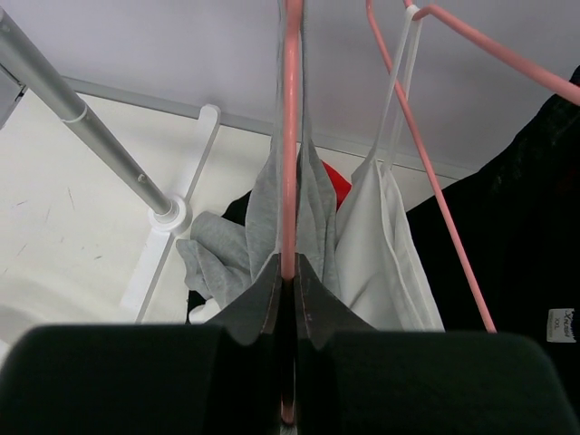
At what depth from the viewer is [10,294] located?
1.595 ft

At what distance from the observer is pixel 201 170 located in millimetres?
545

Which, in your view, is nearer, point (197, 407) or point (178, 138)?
point (197, 407)

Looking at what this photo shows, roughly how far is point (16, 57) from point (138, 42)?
30.9cm

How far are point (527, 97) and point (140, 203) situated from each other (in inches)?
20.67

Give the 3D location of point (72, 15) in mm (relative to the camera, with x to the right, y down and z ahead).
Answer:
(-298, -280, 476)

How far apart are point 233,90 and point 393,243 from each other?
0.37 meters

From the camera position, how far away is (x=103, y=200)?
532 mm

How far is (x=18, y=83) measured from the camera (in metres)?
0.64

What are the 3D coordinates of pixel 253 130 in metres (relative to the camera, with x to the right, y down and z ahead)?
(-0.061, -0.147, 0.572)

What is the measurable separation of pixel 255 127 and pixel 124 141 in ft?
0.69

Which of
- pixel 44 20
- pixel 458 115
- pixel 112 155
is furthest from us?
pixel 44 20

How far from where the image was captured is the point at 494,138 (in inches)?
18.51

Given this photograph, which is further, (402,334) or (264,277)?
(264,277)

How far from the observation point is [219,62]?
483mm

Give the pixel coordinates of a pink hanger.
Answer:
(292,135)

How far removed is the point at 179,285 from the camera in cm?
48.6

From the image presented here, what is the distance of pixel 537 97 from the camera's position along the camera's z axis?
39.4 cm
